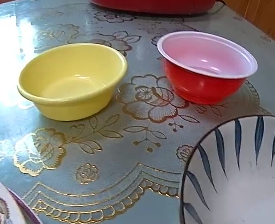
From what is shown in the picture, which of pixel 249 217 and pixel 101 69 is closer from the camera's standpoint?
pixel 249 217

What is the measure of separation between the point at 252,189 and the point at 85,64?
0.233 meters

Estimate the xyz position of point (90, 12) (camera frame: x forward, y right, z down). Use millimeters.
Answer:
(546, -114, -230)

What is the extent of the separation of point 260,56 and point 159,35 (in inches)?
7.46

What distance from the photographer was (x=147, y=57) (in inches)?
14.87

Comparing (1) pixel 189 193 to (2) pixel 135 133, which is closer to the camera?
(1) pixel 189 193

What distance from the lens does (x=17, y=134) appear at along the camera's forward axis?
0.813 feet

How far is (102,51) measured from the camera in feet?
0.978

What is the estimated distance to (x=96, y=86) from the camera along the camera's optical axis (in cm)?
30.2

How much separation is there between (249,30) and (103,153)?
0.492m

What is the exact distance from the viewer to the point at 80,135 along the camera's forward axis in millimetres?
246

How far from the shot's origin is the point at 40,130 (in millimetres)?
252

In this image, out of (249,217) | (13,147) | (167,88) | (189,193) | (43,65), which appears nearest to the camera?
(189,193)

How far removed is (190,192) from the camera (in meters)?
0.150

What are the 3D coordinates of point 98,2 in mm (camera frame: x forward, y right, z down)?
(541, -97, -254)

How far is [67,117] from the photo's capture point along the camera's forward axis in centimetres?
24.7

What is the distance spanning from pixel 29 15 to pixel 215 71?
47.2cm
